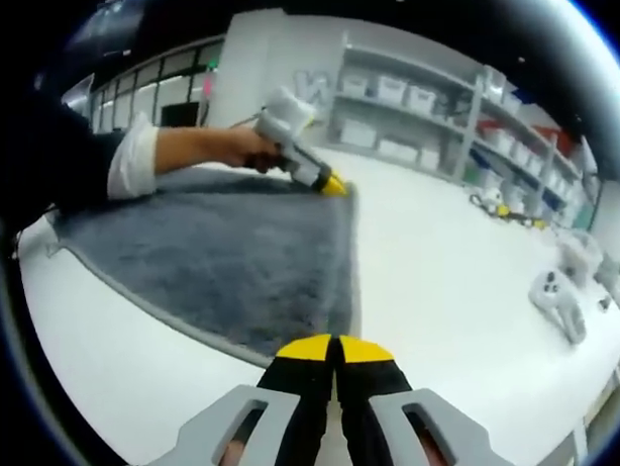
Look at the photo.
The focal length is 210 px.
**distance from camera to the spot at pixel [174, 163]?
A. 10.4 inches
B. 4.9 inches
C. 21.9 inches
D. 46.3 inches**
A.

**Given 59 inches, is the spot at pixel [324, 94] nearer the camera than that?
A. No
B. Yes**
A.

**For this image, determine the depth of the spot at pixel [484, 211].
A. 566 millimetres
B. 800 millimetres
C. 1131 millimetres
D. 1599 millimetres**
A.

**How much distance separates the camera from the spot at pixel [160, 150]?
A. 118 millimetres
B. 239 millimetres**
B.

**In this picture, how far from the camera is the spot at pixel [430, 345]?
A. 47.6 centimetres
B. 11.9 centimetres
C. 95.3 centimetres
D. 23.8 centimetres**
B.

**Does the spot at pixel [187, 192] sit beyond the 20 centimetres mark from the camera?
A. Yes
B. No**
A.

